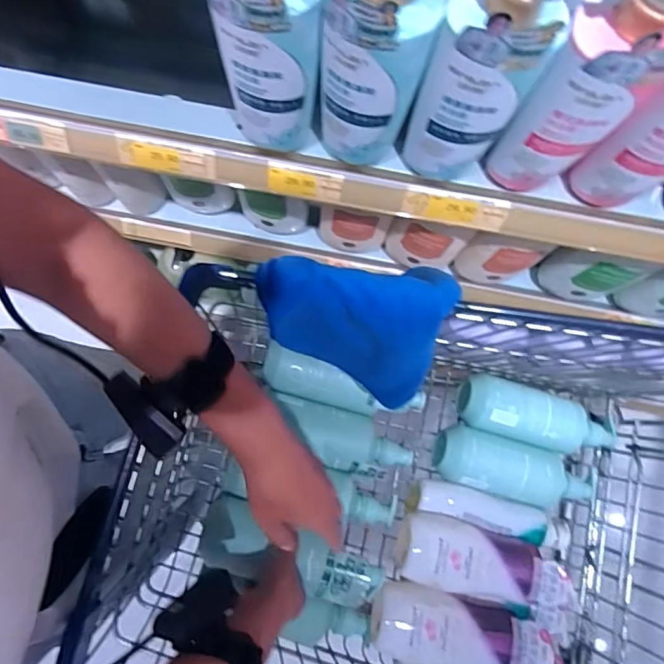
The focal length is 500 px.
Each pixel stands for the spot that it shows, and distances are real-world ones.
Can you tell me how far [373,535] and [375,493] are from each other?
6.1 centimetres

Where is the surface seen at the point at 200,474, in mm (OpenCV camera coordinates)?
(-191, 204, 738)

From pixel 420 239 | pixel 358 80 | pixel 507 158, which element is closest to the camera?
pixel 358 80

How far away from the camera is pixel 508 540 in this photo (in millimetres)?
713

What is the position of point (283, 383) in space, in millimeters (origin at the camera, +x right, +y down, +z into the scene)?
(-68, 70, 706)

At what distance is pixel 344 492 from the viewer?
71.9 cm

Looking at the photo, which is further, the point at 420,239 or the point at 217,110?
the point at 420,239

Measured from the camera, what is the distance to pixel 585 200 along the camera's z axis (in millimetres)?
522

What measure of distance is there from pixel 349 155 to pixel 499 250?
274 mm

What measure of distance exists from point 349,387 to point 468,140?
38.5 centimetres

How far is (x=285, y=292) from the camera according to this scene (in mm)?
449

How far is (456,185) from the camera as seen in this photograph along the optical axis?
51.2cm

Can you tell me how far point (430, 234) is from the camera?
66.3cm

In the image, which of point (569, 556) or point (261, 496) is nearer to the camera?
point (261, 496)

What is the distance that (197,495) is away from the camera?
2.422ft

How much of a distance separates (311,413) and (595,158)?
0.455 m

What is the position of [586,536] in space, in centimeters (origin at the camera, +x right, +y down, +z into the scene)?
(38.1, 30.4, 80.2)

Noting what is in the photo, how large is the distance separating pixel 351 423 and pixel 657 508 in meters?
0.427

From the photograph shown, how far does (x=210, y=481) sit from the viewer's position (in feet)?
2.419

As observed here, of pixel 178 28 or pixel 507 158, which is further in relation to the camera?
pixel 178 28

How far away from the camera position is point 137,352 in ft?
1.113

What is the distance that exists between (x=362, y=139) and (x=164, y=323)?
252mm

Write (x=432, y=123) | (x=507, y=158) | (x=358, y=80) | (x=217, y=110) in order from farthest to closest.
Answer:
(x=217, y=110) → (x=507, y=158) → (x=432, y=123) → (x=358, y=80)
